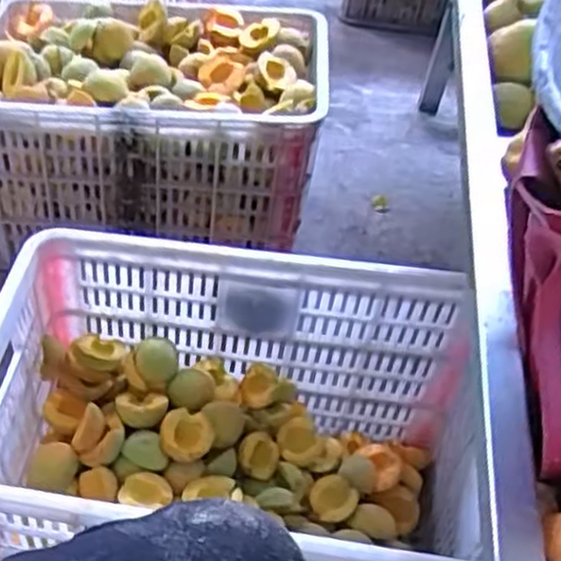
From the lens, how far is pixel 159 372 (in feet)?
2.82

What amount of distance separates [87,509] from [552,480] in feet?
1.09

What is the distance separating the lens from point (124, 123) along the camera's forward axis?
3.287 feet

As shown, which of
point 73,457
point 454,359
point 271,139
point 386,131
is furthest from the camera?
point 386,131

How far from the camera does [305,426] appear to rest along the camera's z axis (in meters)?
0.91

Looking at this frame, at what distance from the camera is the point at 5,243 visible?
1.11 metres

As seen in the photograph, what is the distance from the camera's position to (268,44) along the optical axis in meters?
1.20

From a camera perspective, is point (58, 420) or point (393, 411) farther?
point (393, 411)

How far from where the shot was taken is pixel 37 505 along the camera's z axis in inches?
21.50

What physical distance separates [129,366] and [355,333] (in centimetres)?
26.9

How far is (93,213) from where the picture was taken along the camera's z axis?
1.10 meters

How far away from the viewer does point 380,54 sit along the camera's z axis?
181.3cm

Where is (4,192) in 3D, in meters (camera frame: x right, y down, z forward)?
(-0.411, -0.132, 1.063)

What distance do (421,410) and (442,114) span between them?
2.840ft

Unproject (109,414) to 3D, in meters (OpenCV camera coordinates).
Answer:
(-0.199, 0.156, 0.820)

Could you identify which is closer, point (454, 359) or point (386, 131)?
point (454, 359)

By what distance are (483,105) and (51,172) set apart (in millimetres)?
565

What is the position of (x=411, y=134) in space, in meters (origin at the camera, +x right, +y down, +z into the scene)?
(0.255, -0.286, 1.660)

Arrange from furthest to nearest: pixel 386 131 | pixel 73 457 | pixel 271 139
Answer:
pixel 386 131 > pixel 271 139 > pixel 73 457

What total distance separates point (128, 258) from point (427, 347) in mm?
359

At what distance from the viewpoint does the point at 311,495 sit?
0.86 metres

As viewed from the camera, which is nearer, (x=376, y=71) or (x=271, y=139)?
(x=271, y=139)

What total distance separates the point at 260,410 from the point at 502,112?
417 mm
